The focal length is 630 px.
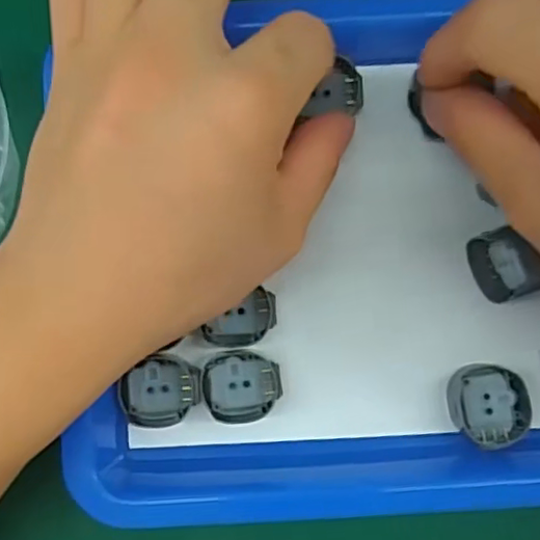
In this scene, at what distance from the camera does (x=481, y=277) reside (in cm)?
23.3

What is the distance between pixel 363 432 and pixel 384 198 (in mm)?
87

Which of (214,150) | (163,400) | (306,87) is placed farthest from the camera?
(163,400)

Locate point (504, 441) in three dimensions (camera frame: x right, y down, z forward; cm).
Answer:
(8.3, 6.1, 22.7)

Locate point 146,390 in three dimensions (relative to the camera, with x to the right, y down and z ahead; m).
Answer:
(-0.044, 0.043, 0.225)

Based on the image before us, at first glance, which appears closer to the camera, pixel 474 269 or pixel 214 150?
pixel 214 150

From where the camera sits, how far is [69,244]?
0.162 m

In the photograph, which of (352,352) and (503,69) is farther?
(352,352)

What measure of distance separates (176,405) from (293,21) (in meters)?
0.134

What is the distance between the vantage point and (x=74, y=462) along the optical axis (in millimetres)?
208

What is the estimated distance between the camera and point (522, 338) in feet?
0.775

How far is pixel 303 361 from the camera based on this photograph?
0.237 meters

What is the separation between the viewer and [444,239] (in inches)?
9.25

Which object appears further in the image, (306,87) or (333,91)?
(333,91)

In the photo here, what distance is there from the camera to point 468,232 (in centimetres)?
23.3

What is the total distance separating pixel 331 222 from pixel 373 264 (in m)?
0.022

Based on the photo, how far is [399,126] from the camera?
233 mm

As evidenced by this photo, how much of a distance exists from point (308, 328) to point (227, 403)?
4.1cm

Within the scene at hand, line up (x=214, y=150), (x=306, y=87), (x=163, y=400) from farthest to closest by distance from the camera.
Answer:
(x=163, y=400)
(x=306, y=87)
(x=214, y=150)

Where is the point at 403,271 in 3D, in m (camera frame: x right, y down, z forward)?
(0.050, 0.001, 0.238)

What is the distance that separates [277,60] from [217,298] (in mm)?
65

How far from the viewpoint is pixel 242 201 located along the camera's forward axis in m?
0.165

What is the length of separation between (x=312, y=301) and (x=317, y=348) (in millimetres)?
18
